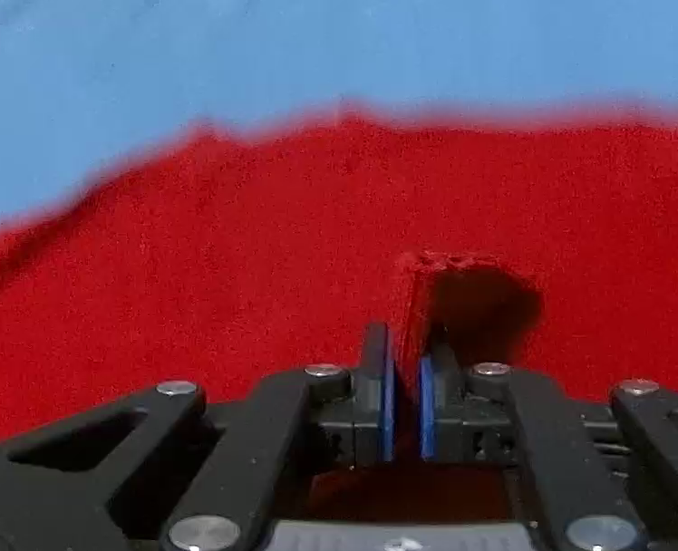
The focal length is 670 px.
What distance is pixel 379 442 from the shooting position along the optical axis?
98mm

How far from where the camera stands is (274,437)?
0.275 ft

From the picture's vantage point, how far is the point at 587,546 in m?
0.058

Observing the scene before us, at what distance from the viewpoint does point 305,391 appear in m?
0.098
